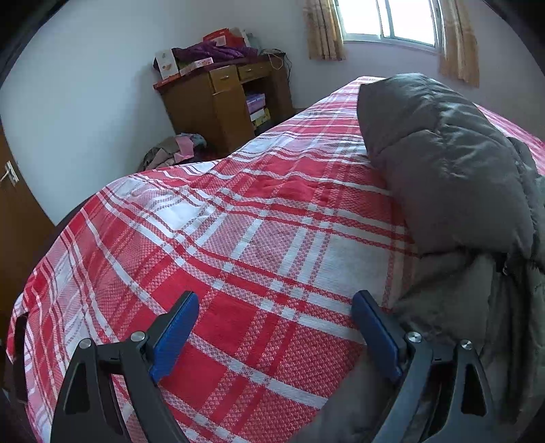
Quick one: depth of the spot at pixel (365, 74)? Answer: It's about 131.0 cm away.
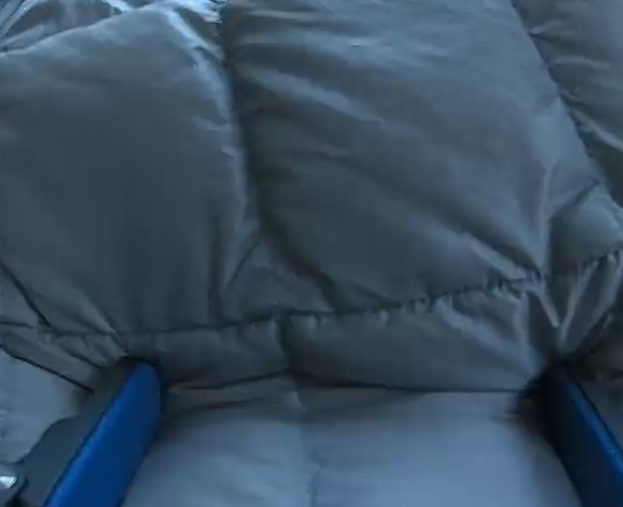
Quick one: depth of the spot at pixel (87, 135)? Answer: It's about 10.4 cm away.
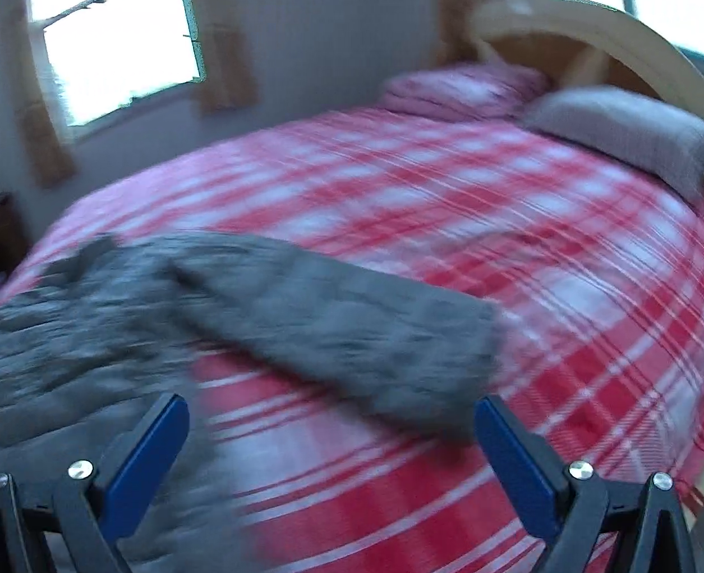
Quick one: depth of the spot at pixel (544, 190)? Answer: It's about 48.2 cm away.
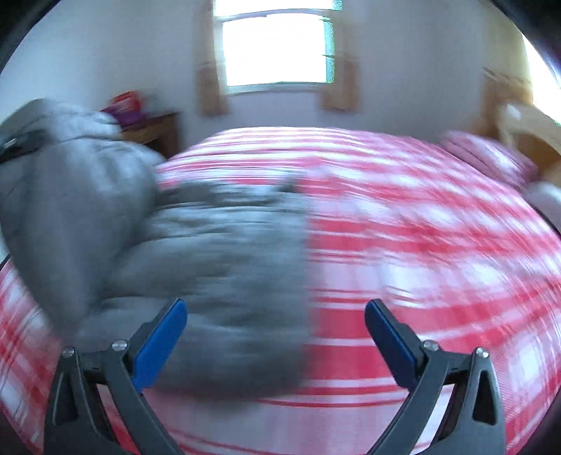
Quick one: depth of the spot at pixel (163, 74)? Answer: It's about 160.1 cm away.
